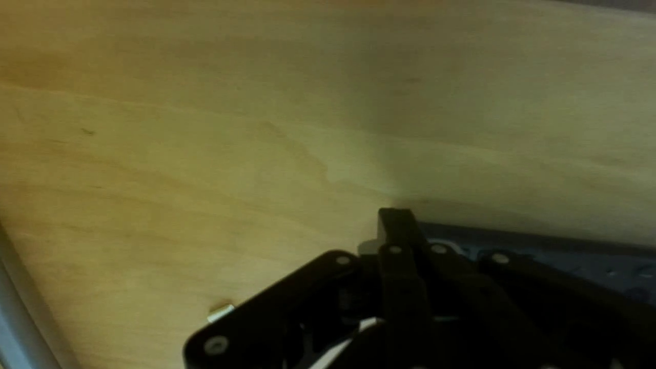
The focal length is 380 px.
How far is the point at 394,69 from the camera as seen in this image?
161 millimetres

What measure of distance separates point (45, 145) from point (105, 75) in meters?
0.056

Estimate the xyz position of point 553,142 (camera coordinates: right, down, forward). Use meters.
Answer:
(0.101, -0.020, 0.169)

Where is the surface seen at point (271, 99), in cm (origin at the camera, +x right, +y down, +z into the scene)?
(-2.6, -4.0, 17.1)

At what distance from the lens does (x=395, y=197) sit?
18.9 centimetres

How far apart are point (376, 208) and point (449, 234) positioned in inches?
1.52

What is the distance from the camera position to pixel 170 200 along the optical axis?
0.202 meters

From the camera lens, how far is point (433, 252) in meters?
0.126

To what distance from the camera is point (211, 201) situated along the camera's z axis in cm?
20.0

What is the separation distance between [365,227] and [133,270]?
144 mm

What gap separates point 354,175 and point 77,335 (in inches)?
9.06

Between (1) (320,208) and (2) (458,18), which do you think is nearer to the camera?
(2) (458,18)

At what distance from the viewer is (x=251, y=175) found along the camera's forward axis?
0.191 meters

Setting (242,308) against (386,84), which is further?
(386,84)

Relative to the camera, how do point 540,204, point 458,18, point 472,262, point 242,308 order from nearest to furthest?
point 242,308
point 472,262
point 458,18
point 540,204

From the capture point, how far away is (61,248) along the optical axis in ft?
0.739

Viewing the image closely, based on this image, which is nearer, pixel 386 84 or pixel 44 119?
pixel 386 84

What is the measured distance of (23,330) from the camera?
0.235 metres

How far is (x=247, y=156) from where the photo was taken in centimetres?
18.6

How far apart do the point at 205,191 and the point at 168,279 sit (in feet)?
0.231

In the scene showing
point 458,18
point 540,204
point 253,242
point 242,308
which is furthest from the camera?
point 253,242

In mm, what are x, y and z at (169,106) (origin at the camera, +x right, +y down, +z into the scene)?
(-75, -38, 178)

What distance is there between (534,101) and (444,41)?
0.047 m
